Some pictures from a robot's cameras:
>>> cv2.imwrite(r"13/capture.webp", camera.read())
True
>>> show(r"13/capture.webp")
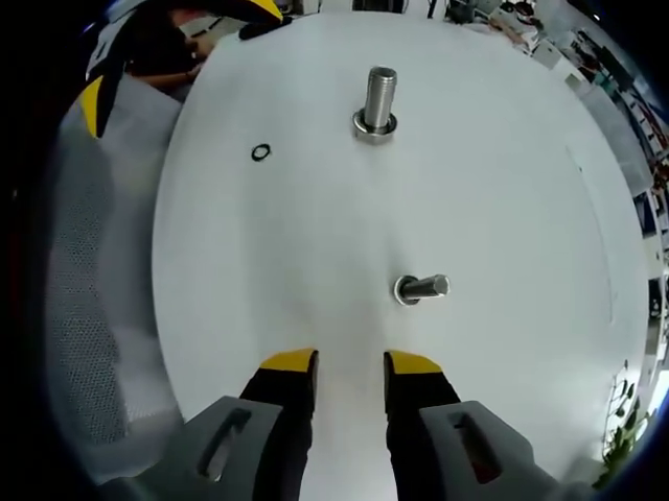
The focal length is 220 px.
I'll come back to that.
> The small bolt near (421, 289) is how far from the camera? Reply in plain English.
Somewhere near 4.3 in.
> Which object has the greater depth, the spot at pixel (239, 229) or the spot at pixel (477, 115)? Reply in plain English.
That would be the spot at pixel (477, 115).
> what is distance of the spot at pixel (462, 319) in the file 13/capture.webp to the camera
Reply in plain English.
It's roughly 5.5 in from the lens.
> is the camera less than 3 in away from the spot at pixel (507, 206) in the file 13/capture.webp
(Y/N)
N
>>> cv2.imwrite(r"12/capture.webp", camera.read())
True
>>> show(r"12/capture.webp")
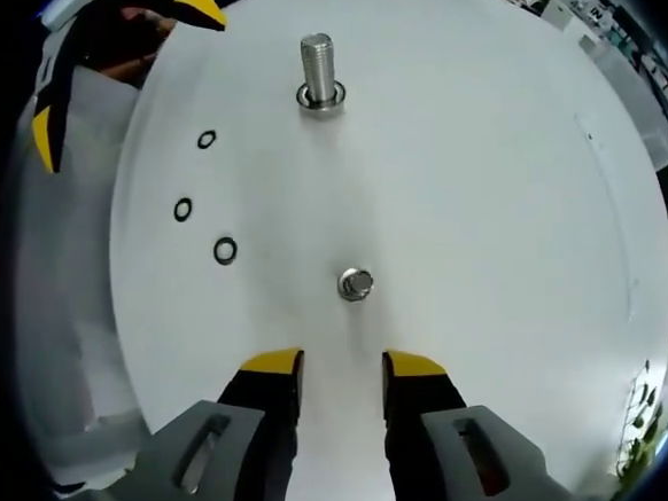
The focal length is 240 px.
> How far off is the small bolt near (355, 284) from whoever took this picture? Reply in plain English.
5.6 in or so.
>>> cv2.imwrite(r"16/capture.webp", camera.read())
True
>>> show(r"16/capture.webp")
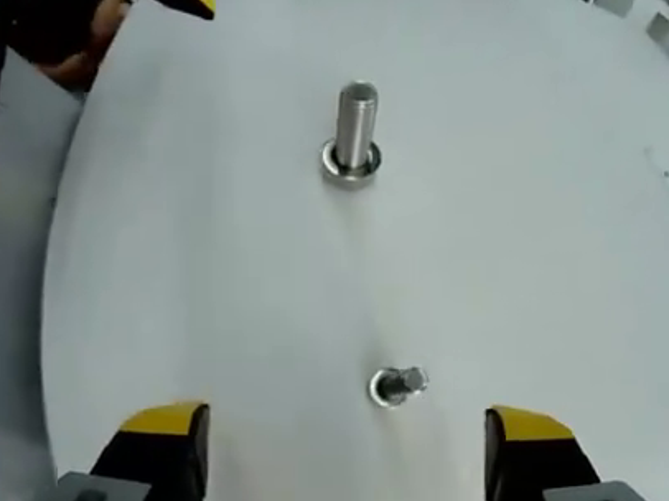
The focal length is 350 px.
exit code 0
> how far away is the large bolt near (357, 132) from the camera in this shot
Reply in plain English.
Somewhere near 7.0 in.
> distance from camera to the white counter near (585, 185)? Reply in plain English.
9.1 in or so.
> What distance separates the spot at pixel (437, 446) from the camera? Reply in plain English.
6.0 in from the camera.
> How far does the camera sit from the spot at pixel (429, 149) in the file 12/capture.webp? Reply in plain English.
6.2 in, roughly.
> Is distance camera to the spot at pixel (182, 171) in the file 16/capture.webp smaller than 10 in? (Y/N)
Y
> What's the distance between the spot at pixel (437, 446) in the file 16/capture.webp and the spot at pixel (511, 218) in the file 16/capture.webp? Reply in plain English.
~5.9 in
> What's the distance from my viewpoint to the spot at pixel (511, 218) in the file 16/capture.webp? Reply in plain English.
The spot at pixel (511, 218) in the file 16/capture.webp sits about 8.3 in away.
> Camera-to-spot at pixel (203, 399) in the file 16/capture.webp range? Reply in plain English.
Around 6.3 in.
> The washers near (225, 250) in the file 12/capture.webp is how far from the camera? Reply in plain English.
Roughly 6.0 in.
